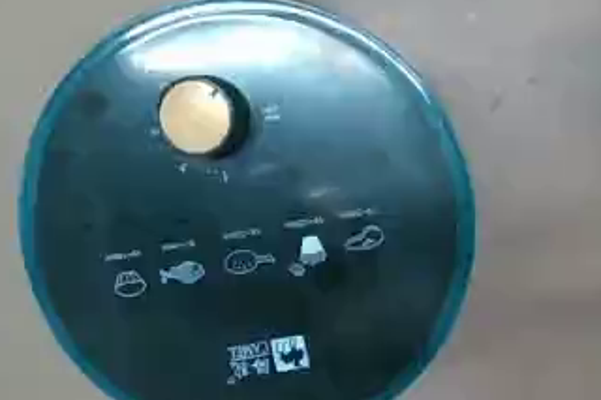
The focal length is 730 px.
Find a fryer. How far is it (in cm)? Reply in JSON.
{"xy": [248, 220], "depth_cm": 32.9}
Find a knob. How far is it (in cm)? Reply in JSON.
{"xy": [196, 117], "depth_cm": 30.2}
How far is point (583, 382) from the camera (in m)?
0.612
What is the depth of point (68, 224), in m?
0.330
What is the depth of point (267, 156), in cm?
32.4
